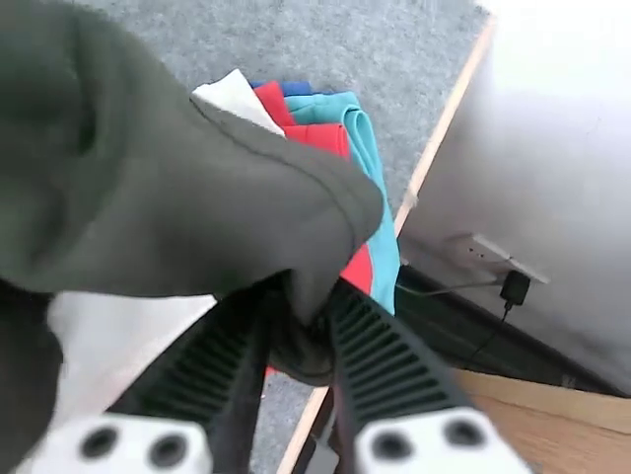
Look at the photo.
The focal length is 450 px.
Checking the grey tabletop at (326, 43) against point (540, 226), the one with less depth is the grey tabletop at (326, 43).
